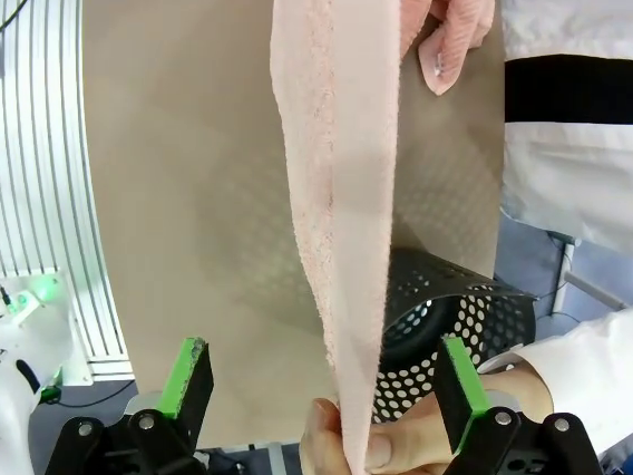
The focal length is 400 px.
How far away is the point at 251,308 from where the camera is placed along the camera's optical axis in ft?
1.837

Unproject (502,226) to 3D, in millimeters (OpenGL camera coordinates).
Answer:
(834, 49, -1678)

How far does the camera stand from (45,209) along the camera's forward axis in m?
0.578

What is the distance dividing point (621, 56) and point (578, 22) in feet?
0.273

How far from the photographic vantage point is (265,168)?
50.8 centimetres

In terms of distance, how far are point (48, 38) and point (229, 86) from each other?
14.27 inches

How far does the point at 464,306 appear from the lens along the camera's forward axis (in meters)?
0.590

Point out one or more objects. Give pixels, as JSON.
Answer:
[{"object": "towel", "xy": [339, 170]}]

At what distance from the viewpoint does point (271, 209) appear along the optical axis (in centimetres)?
52.5

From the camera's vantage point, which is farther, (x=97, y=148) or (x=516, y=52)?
(x=516, y=52)

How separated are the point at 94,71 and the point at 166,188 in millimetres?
184

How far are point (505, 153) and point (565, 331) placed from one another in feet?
6.235

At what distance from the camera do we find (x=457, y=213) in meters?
0.583

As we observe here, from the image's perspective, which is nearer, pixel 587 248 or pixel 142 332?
pixel 142 332

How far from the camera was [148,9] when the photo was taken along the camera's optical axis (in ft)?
1.362

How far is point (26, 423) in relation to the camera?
0.429m

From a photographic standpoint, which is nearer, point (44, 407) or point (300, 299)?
point (300, 299)

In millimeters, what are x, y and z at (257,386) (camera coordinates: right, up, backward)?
(-92, -235, -602)
